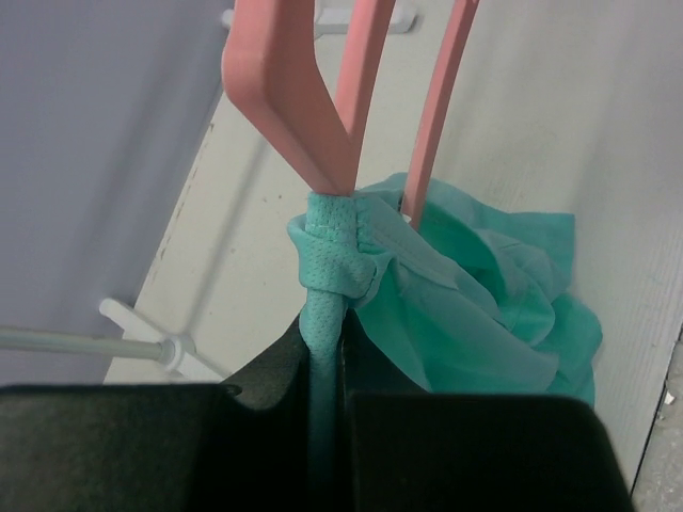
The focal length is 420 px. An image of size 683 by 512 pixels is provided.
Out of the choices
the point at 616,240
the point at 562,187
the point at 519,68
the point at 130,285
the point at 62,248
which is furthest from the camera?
the point at 130,285

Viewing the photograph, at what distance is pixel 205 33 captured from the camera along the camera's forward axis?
0.713 m

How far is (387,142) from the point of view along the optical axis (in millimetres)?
554

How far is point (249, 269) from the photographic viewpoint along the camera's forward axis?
60.7 centimetres

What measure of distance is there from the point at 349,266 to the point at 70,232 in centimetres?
67.0

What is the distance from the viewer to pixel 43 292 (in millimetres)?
617

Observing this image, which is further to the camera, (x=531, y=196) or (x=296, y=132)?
(x=531, y=196)

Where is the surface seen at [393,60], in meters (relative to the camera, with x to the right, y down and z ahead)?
(0.063, -0.280, 0.581)

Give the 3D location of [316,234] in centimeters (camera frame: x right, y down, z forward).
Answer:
(-0.8, -0.7, 10.9)

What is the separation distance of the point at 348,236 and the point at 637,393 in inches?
15.57

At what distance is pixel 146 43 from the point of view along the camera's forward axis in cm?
63.9

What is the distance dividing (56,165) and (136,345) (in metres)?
0.283

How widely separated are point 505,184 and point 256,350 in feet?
1.253

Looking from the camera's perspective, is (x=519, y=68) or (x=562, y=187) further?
(x=519, y=68)

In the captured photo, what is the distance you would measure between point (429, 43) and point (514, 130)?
18.4 centimetres

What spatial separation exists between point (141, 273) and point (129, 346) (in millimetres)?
220

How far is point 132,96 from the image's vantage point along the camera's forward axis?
644mm

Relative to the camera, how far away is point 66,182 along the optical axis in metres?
0.602

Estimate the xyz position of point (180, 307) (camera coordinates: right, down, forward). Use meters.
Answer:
(-0.262, 0.076, 0.650)

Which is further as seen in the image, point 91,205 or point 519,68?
point 91,205

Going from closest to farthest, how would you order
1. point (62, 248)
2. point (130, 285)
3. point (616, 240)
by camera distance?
point (616, 240) → point (62, 248) → point (130, 285)

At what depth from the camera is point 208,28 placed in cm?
71.4

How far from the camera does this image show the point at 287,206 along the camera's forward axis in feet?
1.980
